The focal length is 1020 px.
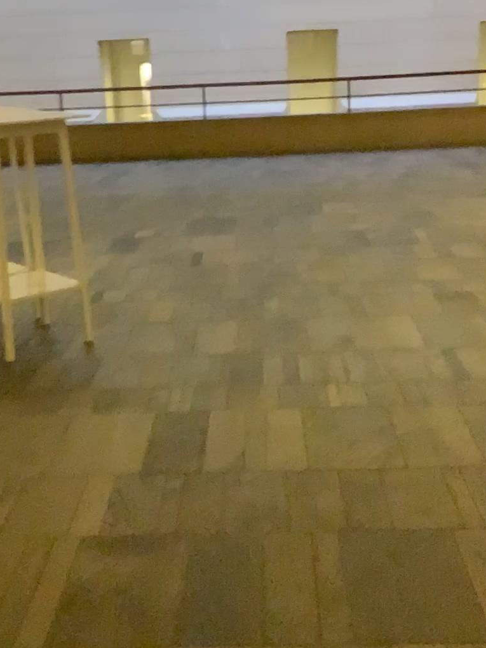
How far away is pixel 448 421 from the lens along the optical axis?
405cm

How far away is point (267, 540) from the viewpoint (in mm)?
3186

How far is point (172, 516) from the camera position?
11.0 ft

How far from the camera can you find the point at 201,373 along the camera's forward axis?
15.4 feet

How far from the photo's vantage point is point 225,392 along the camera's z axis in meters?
4.46
